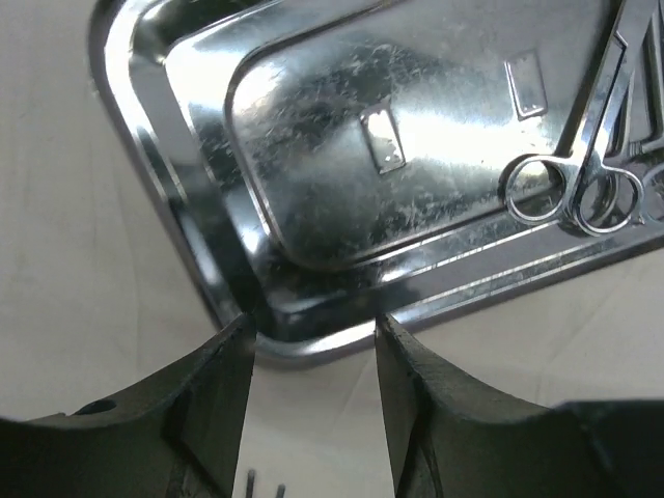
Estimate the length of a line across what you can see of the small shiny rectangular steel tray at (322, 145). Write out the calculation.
Real size ≈ 17.7 cm
Opposite edges: (150, 194), (578, 104)
Size in pixels = √((578 − 150)² + (194 − 104)²) = 437 px
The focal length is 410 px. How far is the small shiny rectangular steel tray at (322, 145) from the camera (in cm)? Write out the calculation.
Depth = focal length × real size ÷ size in pixels = 410 × 17.7 ÷ 437 = 16.6 cm
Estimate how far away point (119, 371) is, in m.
0.191
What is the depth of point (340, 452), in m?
0.208
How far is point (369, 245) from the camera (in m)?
0.176
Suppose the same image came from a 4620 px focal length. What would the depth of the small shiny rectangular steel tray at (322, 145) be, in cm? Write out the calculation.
Depth = focal length × real size ÷ size in pixels = 4620 × 17.7 ÷ 437 = 187.1 cm
